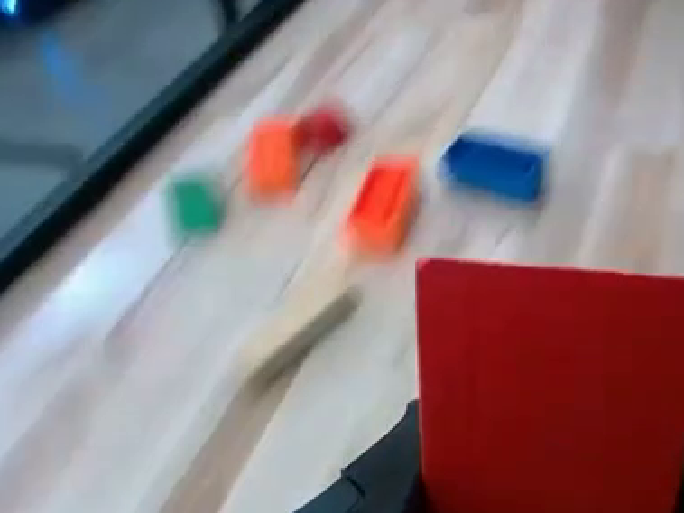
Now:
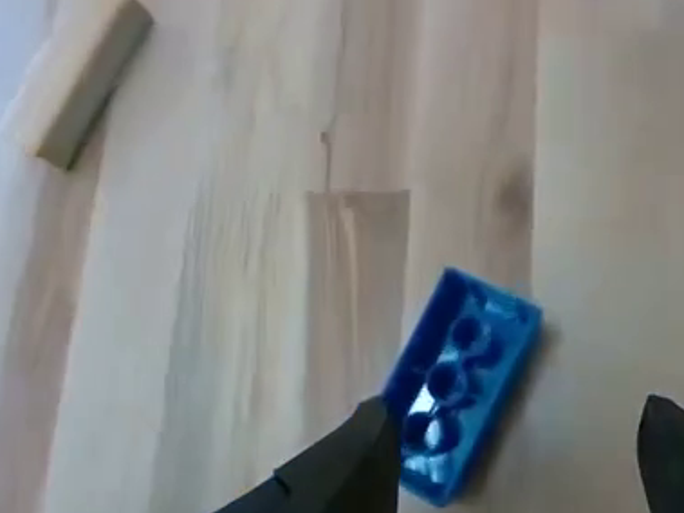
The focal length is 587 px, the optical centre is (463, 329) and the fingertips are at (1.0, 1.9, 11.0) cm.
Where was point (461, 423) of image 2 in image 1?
out of view
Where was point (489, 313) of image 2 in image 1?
out of view
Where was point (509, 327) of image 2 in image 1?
out of view
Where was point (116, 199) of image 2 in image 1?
[288, 421]
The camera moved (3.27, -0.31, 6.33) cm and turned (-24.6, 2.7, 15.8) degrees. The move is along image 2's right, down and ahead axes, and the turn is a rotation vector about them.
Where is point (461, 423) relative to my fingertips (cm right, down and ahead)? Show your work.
Same point in image 1: out of view, so can't triangulate
Depth ≈ 16.9 cm
Right of the camera = (x - centre x) * depth / focal length = (461 - 463) * 16.9 / 587 = -0.1 cm
Down from the camera = (y - centre y) * depth / focal length = (423 - 329) * 16.9 / 587 = 2.7 cm
Offset = (right, down, depth) - fingertips = (-0.1, 2.7, 16.9) - (1.0, 1.9, 11.0) = (-1.1, 0.8, 5.9) cm
If I closed now, would that point be between the fingertips? no
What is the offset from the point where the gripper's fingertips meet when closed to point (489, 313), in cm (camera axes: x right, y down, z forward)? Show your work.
Same point in image 1: out of view, so can't triangulate
Depth ≈ 17.6 cm
Right of the camera = (x - centre x) * depth / focal length = (489 - 463) * 17.6 / 587 = 0.8 cm
Down from the camera = (y - centre y) * depth / focal length = (313 - 329) * 17.6 / 587 = -0.5 cm
Offset = (right, down, depth) - fingertips = (0.8, -0.5, 17.6) - (1.0, 1.9, 11.0) = (-0.2, -2.4, 6.6) cm
If I closed now, would that point be between the fingertips? no
